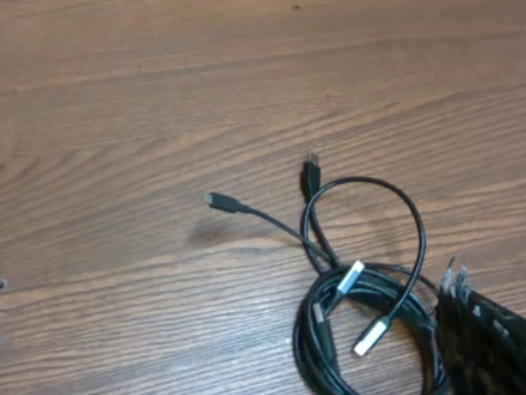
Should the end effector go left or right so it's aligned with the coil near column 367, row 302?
Right.
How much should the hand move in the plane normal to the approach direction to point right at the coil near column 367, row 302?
11.3 centimeters right, then 19.1 centimeters down.
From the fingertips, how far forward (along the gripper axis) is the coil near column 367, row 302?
Approximately 18.9 centimeters.
